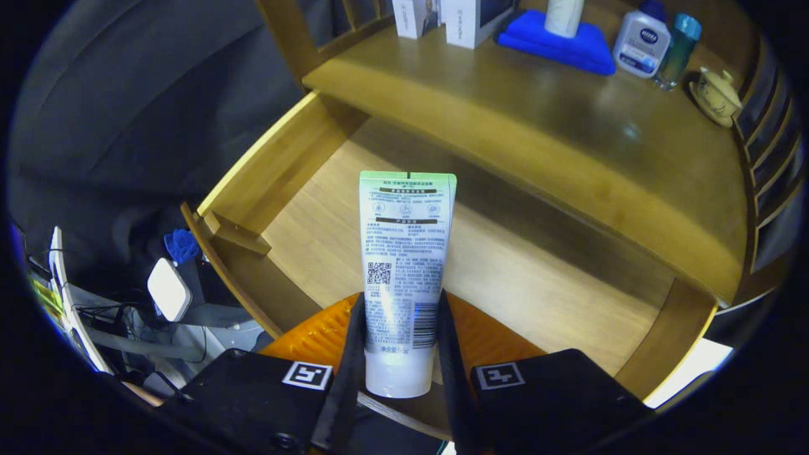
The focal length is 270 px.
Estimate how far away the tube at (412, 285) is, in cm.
12.3
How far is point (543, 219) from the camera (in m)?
0.273
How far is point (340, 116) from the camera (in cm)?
32.0
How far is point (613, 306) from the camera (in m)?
0.205
